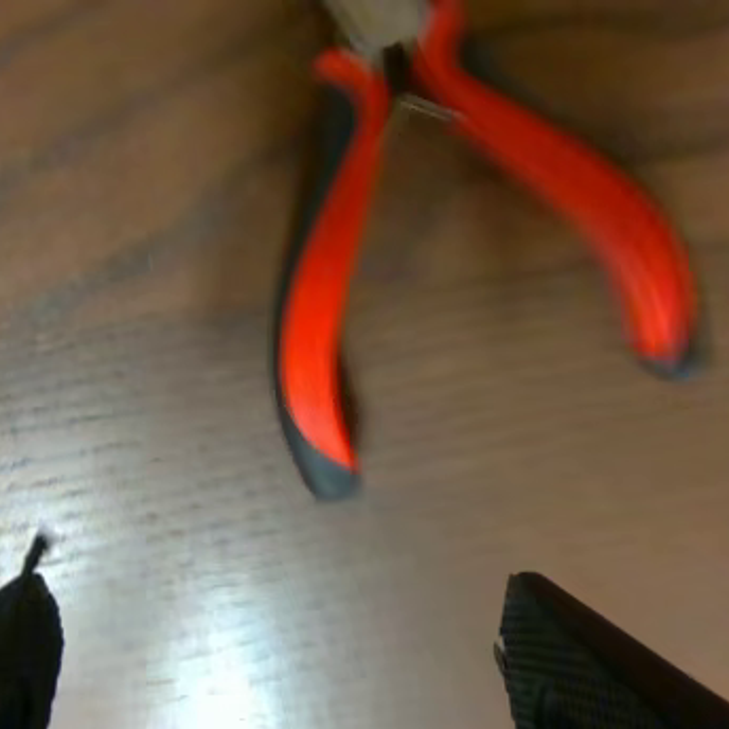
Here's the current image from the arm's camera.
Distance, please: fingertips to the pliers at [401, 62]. 0.092 m
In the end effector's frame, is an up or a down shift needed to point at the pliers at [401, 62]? up
